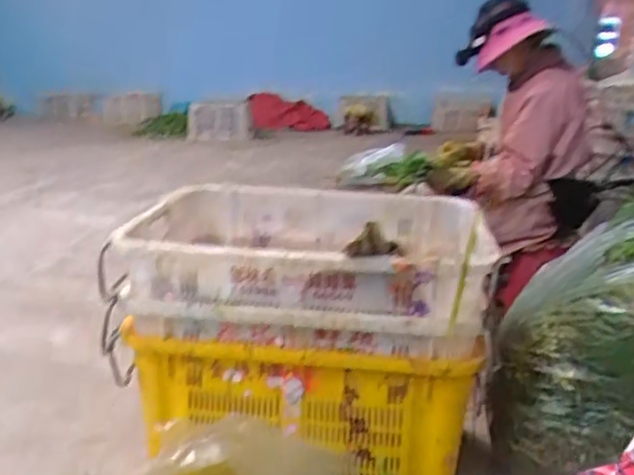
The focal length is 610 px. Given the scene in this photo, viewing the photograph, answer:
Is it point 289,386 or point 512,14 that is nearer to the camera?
point 289,386

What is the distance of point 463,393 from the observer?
1068 millimetres

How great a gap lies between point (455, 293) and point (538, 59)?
1383 millimetres

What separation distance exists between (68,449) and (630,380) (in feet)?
3.891

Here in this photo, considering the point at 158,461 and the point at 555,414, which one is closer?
the point at 158,461

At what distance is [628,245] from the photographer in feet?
4.051

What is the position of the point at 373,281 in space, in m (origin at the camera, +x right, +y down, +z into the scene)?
(0.096, 0.075, 1.047)

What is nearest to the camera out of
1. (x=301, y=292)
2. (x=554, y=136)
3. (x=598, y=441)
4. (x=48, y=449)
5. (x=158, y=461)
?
(x=158, y=461)

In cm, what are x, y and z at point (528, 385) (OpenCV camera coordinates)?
(42.9, 29.9, 124.2)

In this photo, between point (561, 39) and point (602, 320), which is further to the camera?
point (561, 39)

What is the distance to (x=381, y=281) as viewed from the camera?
3.423 feet

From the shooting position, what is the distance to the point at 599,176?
1994 millimetres

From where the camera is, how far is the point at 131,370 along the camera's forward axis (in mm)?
1216

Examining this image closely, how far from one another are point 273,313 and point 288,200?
1.701 feet

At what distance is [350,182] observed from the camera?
2771mm

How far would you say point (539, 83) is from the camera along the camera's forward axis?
1865mm

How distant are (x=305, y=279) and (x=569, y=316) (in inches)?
21.18

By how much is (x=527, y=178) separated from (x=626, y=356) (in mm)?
891

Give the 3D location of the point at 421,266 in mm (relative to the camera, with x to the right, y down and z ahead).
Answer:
(173, 48, 1011)

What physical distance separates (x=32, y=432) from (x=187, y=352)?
63.8 cm

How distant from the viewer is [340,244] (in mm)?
1571

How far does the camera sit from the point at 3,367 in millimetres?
1897

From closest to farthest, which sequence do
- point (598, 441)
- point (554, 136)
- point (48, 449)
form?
point (598, 441) → point (48, 449) → point (554, 136)
